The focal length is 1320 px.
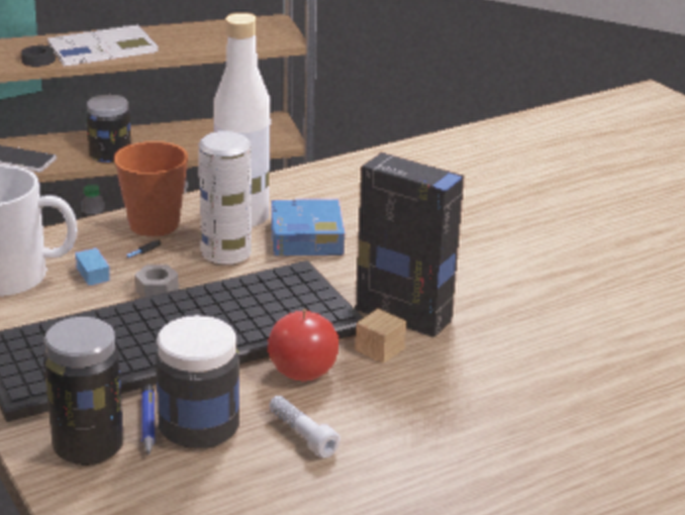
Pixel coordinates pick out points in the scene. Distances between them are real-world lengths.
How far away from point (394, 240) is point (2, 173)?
1.367ft

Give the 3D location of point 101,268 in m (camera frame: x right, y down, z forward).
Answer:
(-0.246, 0.011, 1.341)

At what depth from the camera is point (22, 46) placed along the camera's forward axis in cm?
244.7

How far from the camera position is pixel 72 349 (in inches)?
40.92

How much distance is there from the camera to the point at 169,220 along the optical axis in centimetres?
143.2

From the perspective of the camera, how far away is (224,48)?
2453mm

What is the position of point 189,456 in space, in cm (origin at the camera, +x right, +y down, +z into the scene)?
(-12.9, 16.8, 111.1)

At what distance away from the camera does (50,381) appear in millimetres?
1056

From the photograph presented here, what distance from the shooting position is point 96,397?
3.468 ft

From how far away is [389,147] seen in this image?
164.6 cm

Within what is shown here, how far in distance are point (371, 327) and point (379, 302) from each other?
6.9 cm

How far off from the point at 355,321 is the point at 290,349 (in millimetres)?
115

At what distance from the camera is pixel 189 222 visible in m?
1.466

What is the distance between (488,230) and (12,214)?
516 millimetres
